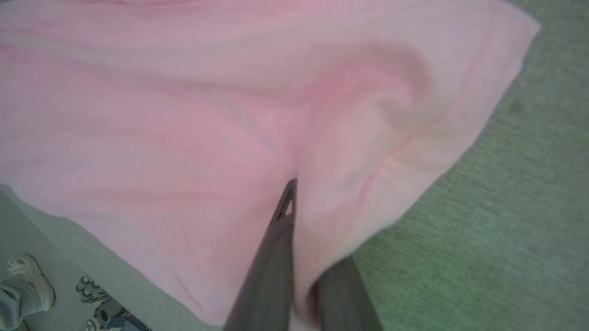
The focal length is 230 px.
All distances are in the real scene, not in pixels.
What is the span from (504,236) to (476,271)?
15 mm

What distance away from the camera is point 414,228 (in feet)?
0.275

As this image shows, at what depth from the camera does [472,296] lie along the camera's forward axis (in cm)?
8.1

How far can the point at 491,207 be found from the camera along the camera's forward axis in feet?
0.252

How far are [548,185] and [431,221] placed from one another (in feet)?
0.125

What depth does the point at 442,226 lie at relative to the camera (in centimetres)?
8.2

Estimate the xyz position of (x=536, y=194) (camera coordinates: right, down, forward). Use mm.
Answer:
(81, 10, 73)

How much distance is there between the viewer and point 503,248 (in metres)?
0.077

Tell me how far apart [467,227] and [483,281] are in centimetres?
2.1

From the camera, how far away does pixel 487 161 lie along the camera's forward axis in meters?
0.075

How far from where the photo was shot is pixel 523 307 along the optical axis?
7.5 cm

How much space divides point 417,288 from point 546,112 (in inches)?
2.96

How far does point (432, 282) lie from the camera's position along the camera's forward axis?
0.278 feet

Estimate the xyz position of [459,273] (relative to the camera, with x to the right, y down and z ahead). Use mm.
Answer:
(61, 40, 82)
